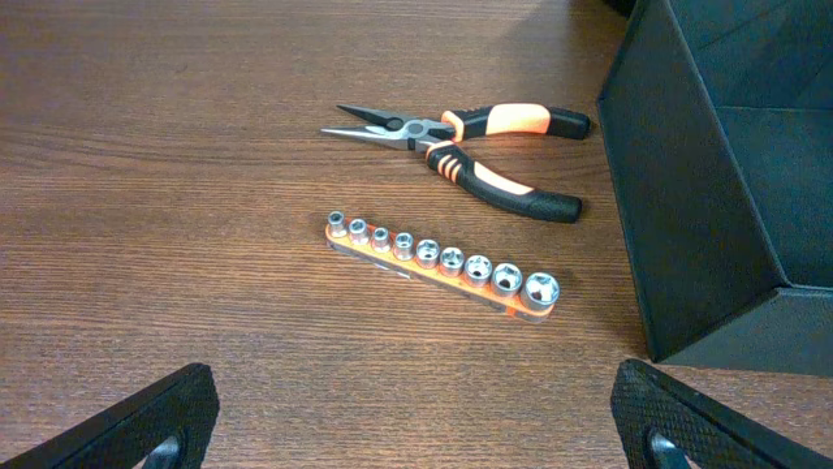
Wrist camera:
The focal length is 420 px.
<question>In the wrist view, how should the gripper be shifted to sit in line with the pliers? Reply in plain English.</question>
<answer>Needs 0.4 inches to the left and 0.6 inches up to point at the pliers.</answer>
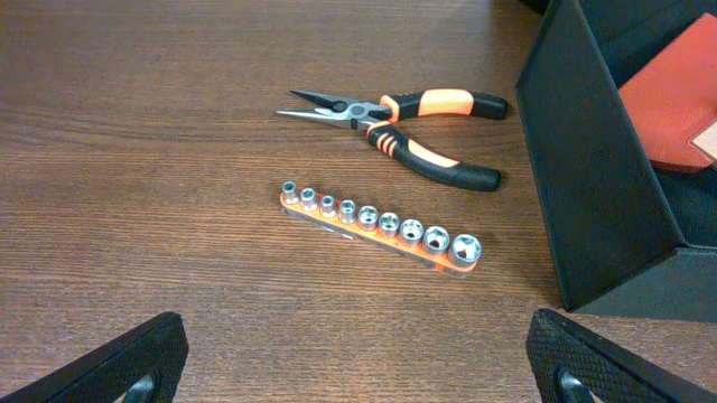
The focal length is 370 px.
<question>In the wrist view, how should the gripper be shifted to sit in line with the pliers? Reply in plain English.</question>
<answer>Needs 0.4 inches to the left and 0.6 inches up to point at the pliers.</answer>
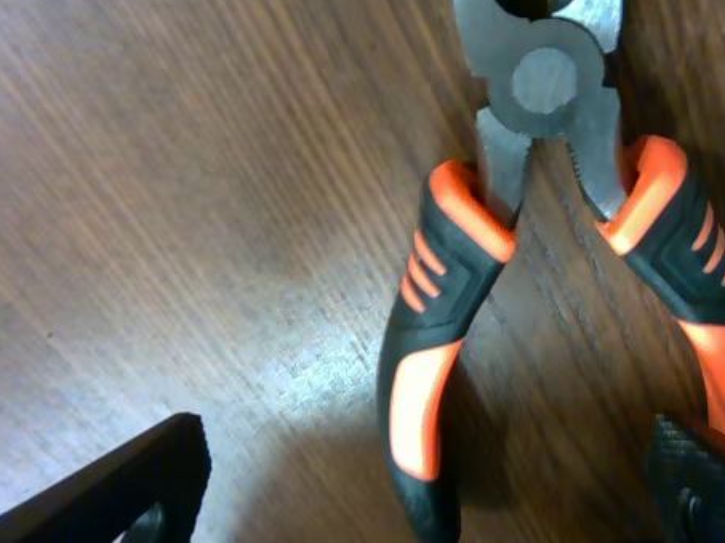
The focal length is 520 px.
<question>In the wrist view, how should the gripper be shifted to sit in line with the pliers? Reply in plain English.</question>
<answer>Needs 0.6 inches to the right and 2.6 inches up to point at the pliers.</answer>
